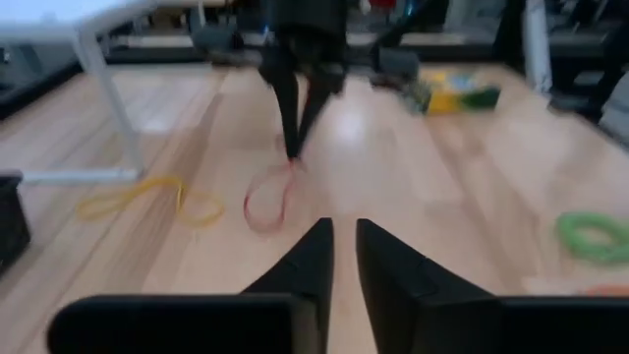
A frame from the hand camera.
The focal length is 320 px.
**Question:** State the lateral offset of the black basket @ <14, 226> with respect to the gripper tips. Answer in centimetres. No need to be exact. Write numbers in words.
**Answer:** Left twenty-two centimetres

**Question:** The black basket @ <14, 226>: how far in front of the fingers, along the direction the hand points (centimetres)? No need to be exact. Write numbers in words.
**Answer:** Ten centimetres

